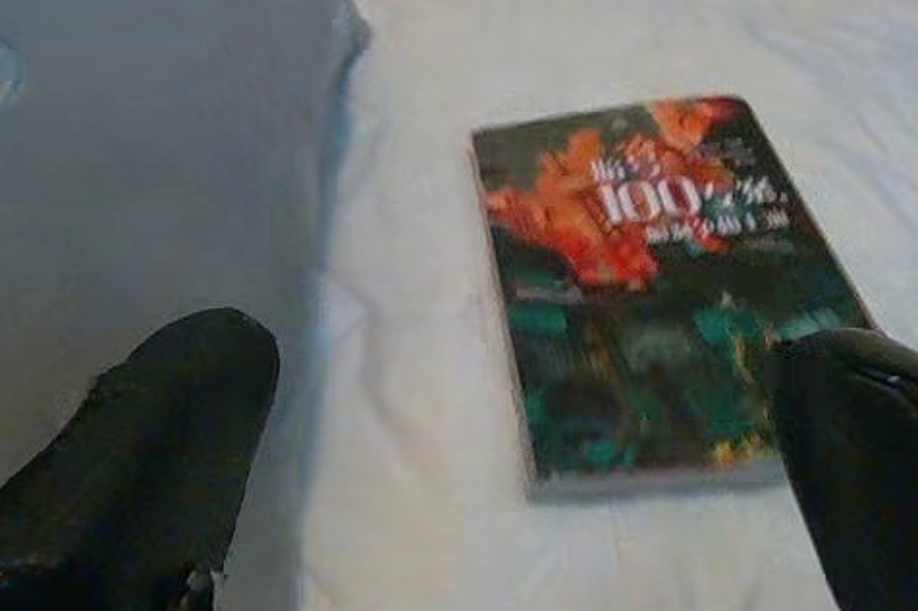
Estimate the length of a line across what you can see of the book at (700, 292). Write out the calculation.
Actual span ≈ 14.1 cm
Edges: (507, 324), (842, 269)
Span in pixels = √((842 − 507)² + (324 − 269)²) = 339 px
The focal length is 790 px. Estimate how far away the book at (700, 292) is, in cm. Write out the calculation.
Distance = focal length × actual span ÷ span in pixels = 790 × 14.1 ÷ 339 = 32.9 cm
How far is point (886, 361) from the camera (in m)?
0.08
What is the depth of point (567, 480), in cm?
27.2
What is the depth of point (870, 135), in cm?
41.6
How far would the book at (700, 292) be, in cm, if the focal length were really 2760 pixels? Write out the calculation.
Distance = focal length × actual span ÷ span in pixels = 2760 × 14.1 ÷ 339 = 114.8 cm
